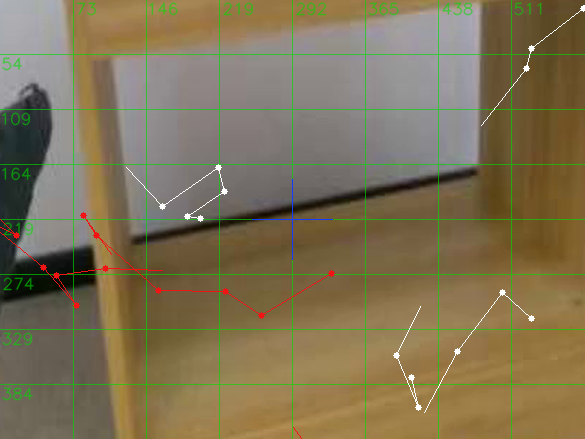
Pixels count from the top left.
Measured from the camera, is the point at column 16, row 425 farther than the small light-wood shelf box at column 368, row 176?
no
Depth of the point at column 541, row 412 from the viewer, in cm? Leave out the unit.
75.7
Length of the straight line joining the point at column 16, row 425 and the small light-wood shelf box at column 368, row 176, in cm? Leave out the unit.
61.4
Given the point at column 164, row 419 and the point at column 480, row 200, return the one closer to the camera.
point at column 164, row 419
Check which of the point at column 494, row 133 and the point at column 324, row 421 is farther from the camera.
point at column 494, row 133
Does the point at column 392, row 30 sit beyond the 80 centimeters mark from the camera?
yes
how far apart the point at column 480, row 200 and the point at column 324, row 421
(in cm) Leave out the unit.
42.7
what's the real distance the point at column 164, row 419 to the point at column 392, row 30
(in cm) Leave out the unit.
63.3
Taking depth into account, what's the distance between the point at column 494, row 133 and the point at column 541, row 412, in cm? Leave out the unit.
33.3
